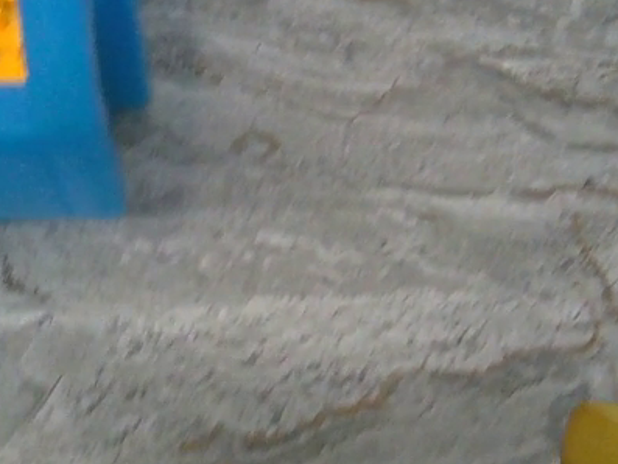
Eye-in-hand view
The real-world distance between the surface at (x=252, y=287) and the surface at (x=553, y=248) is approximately 85mm.
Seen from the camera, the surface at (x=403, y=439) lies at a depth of 143mm.
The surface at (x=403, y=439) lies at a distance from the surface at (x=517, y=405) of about 29mm.
